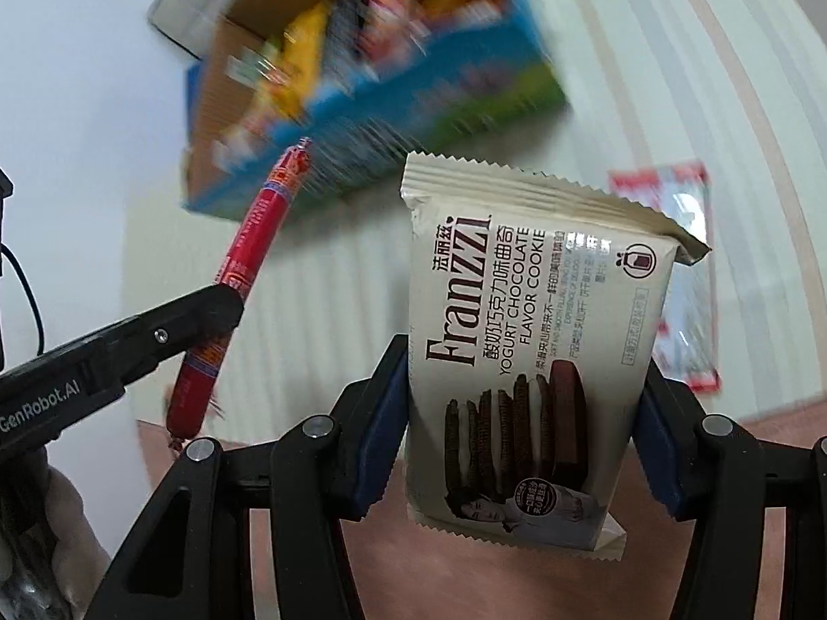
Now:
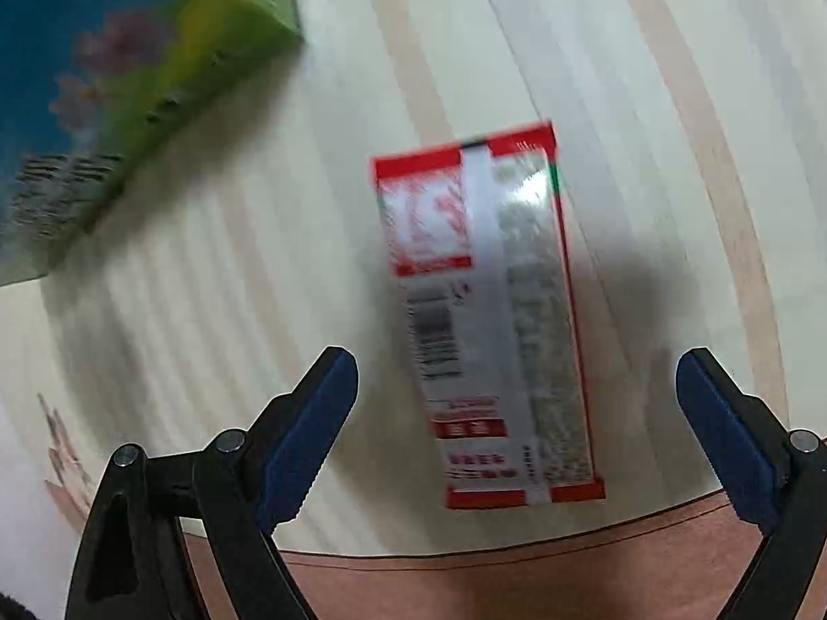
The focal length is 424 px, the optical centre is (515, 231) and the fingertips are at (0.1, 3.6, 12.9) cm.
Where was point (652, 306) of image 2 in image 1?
[751, 267]
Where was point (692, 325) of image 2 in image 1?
[773, 278]
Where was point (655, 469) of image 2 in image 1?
[751, 382]
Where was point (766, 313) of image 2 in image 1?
[815, 275]
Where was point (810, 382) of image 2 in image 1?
out of view
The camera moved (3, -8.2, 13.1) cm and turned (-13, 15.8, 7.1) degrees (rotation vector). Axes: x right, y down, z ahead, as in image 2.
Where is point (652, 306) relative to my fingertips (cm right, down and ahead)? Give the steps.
In image 1: (751, 267)
Lens distortion: significant, but it mostly cancels in the depth
With the camera's turn undone = (751, 267) rotated by (13, -15.8, -7.1) degrees = (614, 151)
Shift in y = 151 − 306 = -155 px
Pixels from centre = 151 − 231 = -80 px
Depth = (focal length × move down − pixels from centre × move ahead) ÷ shift = (424 × (-8.2) − (-80) × 13.1) ÷ (-155) = (-3476.8 − (-1048)) ÷ (-155) = -2428.8 ÷ (-155) = 15.7 cm
Right of the camera ≈ 5.4 cm
Down from the camera ≈ 2.9 cm
Offset = (right, down, depth) − fingertips = (5.4, 2.9, 15.7) − (0.1, 3.6, 12.9) = (5.3, -0.7, 2.8) cm
Is that point where the fingertips would close? no
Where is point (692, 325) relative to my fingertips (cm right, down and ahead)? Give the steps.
In image 1: (773, 278)
Lens distortion: significant, but it mostly cancels in the depth
With the camera's turn undone = (773, 278) rotated by (13, -15.8, -7.1) degrees = (632, 159)
Shift in y = 159 − 325 = -166 px
Pixels from centre = 159 − 231 = -72 px
Depth = (focal length × move down − pixels from centre × move ahead) ÷ shift = (424 × (-8.2) − (-72) × 13.1) ÷ (-166) = (-3476.8 − (-943.2)) ÷ (-166) = -2533.6 ÷ (-166) = 15.3 cm
Right of the camera ≈ 7.0 cm
Down from the camera ≈ 3.7 cm
Offset = (right, down, depth) − fingertips = (7.0, 3.7, 15.3) − (0.1, 3.6, 12.9) = (6.9, 0.1, 2.4) cm
Is that point where the fingertips would close? no
